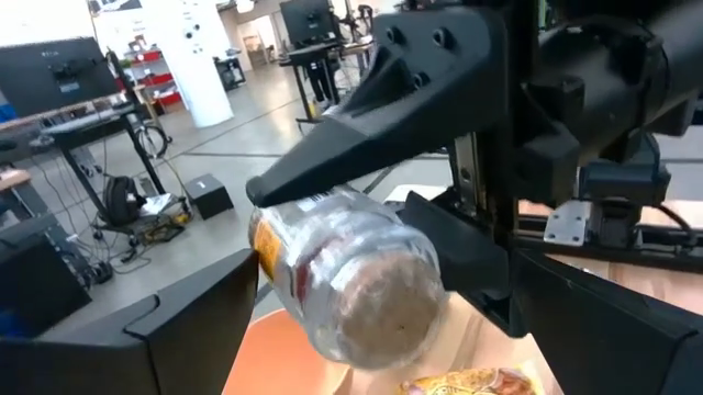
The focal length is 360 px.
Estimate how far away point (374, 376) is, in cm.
40.8
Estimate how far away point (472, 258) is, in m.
0.128
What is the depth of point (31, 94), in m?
2.405
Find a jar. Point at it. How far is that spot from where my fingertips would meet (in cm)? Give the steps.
Where the fingertips would meet: at (387, 263), depth ≈ 11.0 cm
Jar: at (352, 279), depth ≈ 7.6 cm
Forward = object depth − fingertip depth = 7.6 − 11.0 = -3.4 cm
Right of the fingertips ≈ -1.1 cm
Down from the fingertips ≈ -0.2 cm
Distance = √(forward² + right² + down²) = √((-3.4)² + (-1.1)² + (-0.2)²) = 3.6 cm
